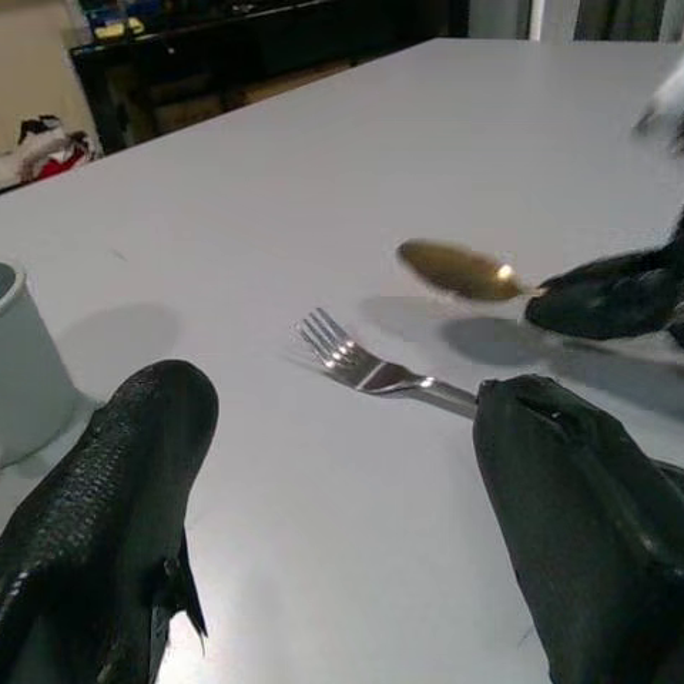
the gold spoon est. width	2.1 cm
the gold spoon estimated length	7.2 cm
